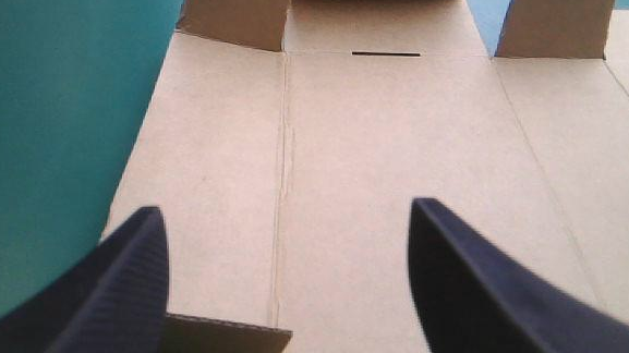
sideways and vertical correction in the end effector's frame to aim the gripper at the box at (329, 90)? Move 39 millimeters right and 79 millimeters down.
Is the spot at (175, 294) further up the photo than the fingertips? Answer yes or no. No.
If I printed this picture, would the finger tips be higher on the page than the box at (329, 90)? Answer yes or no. No.
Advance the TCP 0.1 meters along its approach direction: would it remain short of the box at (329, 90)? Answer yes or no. yes
